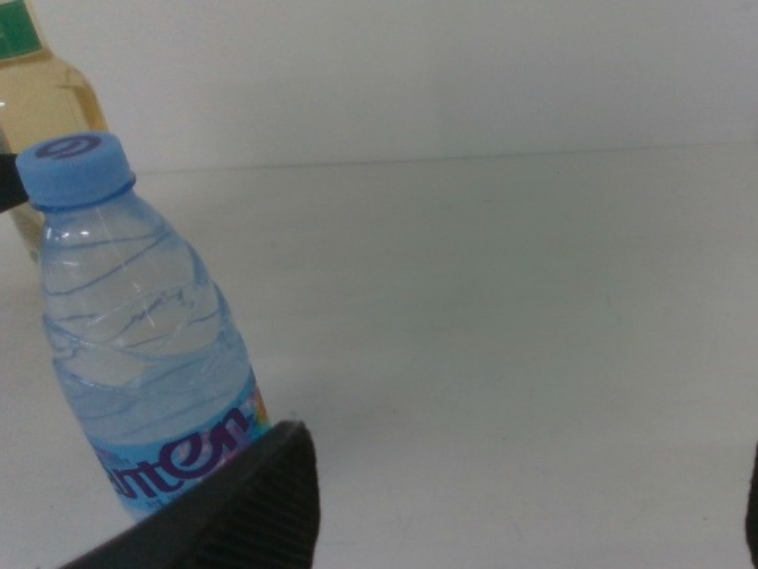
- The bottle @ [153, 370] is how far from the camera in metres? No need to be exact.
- 0.25 m
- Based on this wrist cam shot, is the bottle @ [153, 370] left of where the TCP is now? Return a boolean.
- true
